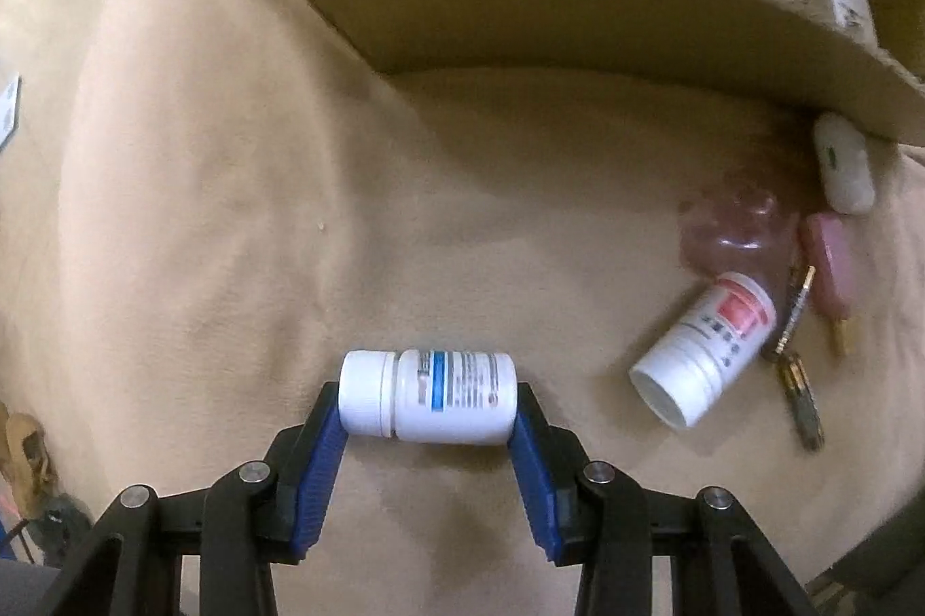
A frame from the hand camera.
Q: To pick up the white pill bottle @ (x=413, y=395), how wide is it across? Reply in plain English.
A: 2.4 cm or so.
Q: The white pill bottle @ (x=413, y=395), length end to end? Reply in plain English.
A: Approximately 4.6 cm.
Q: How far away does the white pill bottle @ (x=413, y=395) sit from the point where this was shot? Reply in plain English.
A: It's roughly 10.2 cm from the lens.
